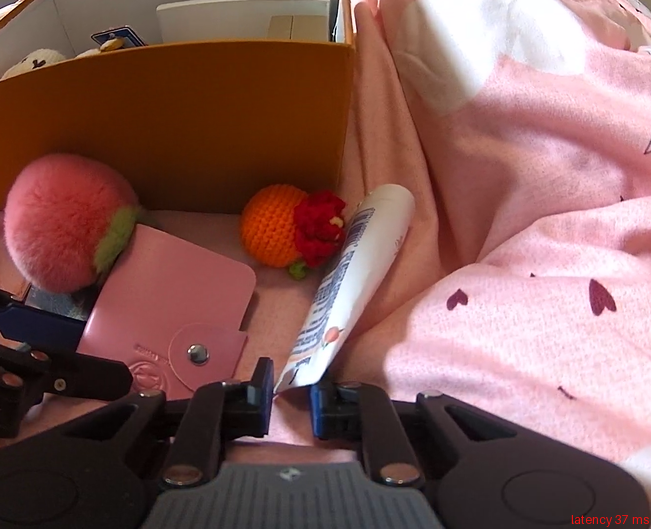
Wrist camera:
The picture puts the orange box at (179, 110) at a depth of 5.8 inches.
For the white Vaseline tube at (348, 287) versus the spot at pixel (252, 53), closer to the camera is the spot at pixel (252, 53).
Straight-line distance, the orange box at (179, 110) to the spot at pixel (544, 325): 6.8 inches.
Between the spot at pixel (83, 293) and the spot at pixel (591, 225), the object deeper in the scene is the spot at pixel (83, 293).
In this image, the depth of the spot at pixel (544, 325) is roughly 4.4 inches.
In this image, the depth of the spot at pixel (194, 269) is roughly 7.0 inches.
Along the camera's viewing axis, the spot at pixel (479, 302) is 5.3 inches out.
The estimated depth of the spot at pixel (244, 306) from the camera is 7.1 inches.
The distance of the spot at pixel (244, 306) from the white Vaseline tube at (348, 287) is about 2.3 inches.
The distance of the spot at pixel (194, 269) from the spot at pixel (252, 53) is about 4.2 inches.
